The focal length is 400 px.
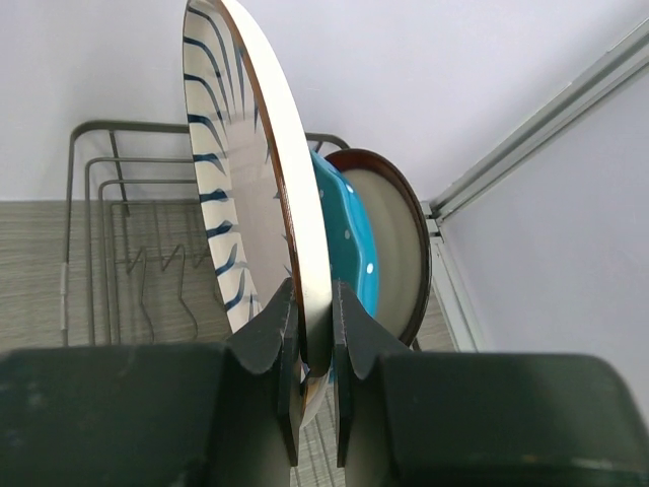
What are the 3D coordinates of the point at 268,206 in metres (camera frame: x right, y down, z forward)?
(-0.029, -0.018, 0.197)

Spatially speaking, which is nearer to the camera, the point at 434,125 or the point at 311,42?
the point at 311,42

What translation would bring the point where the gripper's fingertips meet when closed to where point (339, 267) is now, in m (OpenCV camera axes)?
(0.012, -0.002, 0.119)

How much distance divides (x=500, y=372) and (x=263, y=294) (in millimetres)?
207

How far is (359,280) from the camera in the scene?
25.7 cm

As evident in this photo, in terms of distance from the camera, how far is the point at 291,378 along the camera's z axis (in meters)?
0.085

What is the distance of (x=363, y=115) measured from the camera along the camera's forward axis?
39.0 cm

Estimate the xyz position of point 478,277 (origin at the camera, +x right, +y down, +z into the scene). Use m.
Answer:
(0.223, 0.050, 0.580)

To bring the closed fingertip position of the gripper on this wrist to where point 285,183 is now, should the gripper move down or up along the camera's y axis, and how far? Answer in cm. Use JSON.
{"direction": "up", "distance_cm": 3.4}

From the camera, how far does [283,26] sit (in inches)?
10.86

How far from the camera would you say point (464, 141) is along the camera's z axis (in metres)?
0.485

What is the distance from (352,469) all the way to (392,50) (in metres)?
0.325

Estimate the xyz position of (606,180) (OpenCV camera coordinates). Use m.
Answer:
(0.301, -0.067, 0.421)

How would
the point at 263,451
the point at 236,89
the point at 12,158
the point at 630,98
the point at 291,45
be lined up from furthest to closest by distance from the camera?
the point at 630,98 → the point at 12,158 → the point at 291,45 → the point at 236,89 → the point at 263,451

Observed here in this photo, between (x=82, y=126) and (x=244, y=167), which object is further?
(x=82, y=126)

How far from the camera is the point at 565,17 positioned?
33.7cm

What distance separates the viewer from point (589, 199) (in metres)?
0.438

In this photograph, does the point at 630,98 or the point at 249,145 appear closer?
the point at 249,145

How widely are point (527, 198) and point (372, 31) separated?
31.9 centimetres

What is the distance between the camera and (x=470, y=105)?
418mm

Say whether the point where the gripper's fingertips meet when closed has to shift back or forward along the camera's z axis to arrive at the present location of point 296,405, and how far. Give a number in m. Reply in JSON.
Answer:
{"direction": "back", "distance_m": 0.051}

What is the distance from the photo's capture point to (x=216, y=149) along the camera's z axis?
0.833 feet

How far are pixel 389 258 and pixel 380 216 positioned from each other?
0.036 m

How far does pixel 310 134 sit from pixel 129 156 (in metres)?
0.168

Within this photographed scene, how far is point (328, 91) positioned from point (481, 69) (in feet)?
0.490

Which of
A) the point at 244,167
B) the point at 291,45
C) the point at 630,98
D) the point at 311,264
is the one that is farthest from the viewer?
the point at 630,98

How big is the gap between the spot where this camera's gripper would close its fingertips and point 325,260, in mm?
41
